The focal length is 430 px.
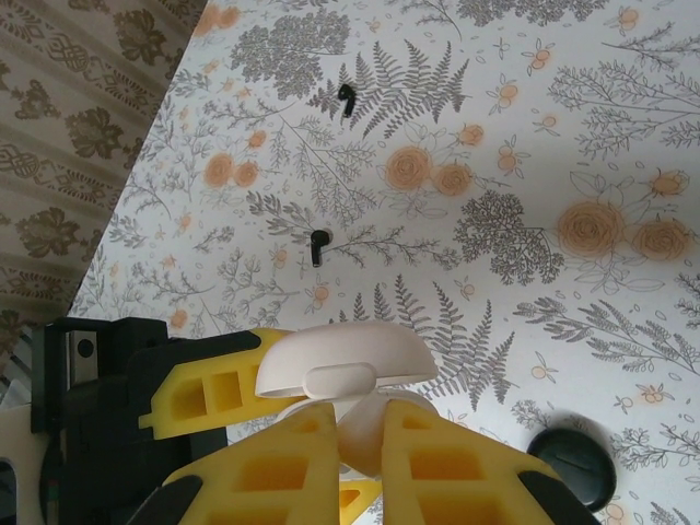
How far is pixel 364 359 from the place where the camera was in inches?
3.87

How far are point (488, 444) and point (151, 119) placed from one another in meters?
0.663

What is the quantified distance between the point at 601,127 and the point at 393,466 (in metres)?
0.320

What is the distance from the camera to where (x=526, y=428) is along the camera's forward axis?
0.924 feet

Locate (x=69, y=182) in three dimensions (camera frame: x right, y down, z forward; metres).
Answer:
(-0.367, -0.103, 0.546)

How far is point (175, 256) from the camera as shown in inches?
18.13

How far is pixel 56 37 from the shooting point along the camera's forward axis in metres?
0.486

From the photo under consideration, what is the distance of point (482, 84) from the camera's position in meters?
0.350

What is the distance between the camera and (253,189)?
0.434 metres

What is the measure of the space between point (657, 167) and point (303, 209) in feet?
0.909

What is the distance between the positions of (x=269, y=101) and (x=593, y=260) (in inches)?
13.59

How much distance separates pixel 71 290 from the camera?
1.941 feet

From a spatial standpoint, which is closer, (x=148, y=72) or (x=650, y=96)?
(x=650, y=96)

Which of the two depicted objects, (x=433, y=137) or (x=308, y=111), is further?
(x=308, y=111)

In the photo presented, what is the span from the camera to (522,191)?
0.317m

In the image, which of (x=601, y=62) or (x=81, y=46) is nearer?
(x=601, y=62)

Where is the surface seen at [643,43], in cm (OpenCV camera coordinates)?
(20.9, -15.8, 30.4)

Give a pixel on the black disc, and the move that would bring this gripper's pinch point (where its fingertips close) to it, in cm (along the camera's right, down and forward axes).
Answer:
[571, 465], offset (13.1, 8.7, 16.2)
